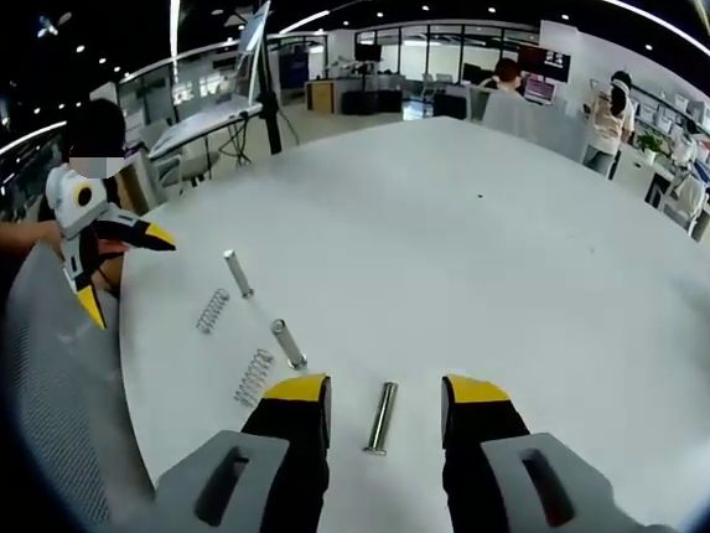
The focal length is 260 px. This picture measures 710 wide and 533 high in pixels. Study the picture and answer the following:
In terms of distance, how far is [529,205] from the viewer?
39.4cm

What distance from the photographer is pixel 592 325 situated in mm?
201

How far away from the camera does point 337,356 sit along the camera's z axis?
0.715ft

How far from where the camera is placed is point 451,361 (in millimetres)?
204

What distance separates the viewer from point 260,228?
374mm

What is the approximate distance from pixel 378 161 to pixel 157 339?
0.52m

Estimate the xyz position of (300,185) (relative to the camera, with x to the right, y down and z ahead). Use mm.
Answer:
(-105, -153, 475)

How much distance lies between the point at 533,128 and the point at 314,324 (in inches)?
40.89

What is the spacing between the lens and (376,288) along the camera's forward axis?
27.3 cm

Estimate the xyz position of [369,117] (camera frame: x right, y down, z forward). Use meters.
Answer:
(0.216, -2.609, 4.072)

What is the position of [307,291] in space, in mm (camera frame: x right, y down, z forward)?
(-50, 27, 275)

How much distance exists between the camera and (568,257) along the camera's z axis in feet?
0.94

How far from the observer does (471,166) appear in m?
0.52

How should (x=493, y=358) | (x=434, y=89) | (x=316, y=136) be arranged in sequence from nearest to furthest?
1. (x=493, y=358)
2. (x=316, y=136)
3. (x=434, y=89)

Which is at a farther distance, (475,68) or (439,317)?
(475,68)

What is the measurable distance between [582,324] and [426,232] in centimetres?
23.5

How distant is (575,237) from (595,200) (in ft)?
0.88

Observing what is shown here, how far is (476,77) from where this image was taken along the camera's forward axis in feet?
11.42

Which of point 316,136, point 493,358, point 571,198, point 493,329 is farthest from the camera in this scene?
point 316,136

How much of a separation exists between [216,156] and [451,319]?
241.3 cm

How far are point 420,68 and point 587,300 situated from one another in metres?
5.88

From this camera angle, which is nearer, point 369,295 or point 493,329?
point 493,329
